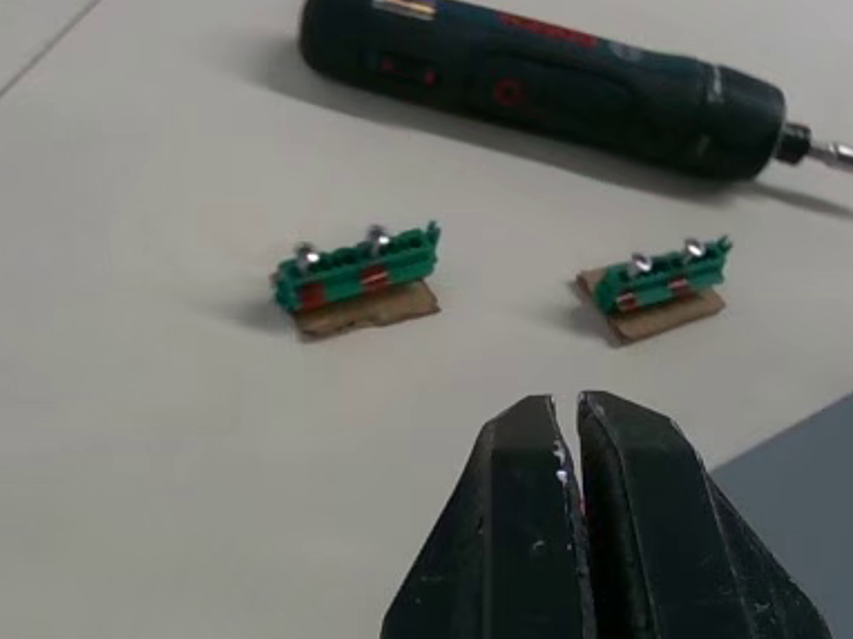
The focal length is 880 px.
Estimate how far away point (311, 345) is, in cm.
23.5
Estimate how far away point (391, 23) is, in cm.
28.9
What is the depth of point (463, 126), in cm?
31.4
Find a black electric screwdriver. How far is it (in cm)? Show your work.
Location: (708, 119)
Edge pixels: (600, 146), (625, 46)
Span in pixels = sqrt((625 - 600)^2 + (146 - 46)^2) = 103 px
Actual span: about 3.5 cm
Depth = focal length * actual span / span in pixels = 880 * 3.5 / 103 = 29.9 cm
